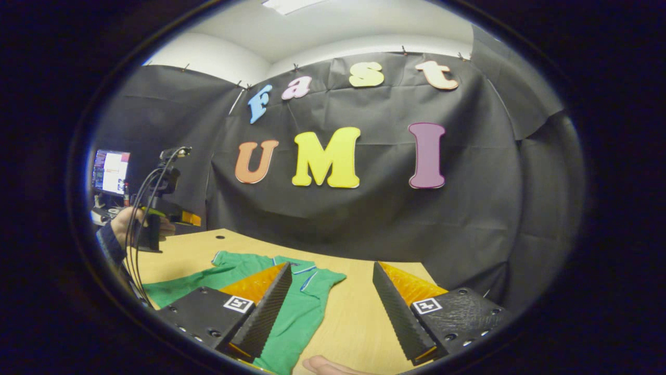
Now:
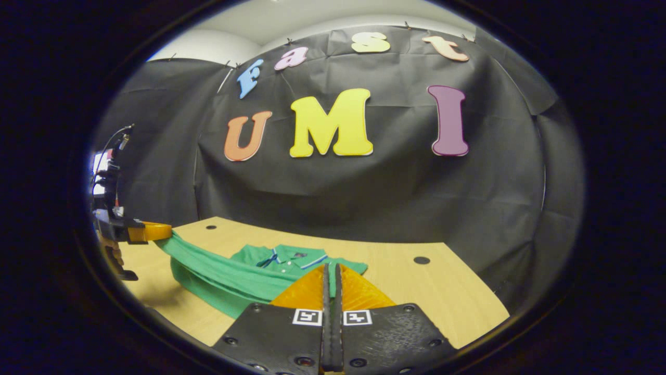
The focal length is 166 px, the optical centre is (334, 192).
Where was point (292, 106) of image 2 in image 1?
[295, 139]
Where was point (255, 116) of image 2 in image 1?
[263, 144]
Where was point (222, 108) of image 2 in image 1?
[234, 130]
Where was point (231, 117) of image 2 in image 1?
[242, 141]
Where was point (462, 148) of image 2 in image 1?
[438, 181]
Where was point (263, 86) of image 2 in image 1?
[271, 114]
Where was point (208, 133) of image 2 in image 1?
[220, 152]
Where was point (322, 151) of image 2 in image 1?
[318, 182]
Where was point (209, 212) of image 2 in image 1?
[218, 225]
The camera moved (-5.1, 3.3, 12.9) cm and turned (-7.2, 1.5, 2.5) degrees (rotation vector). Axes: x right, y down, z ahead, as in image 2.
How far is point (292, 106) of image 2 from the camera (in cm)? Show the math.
Match in image 1: (295, 139)
Lens distortion: too large to triangulate
Depth ≈ 65.3 cm
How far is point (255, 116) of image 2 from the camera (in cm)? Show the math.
Match in image 1: (263, 144)
Lens distortion: too large to triangulate
Depth ≈ 73.0 cm
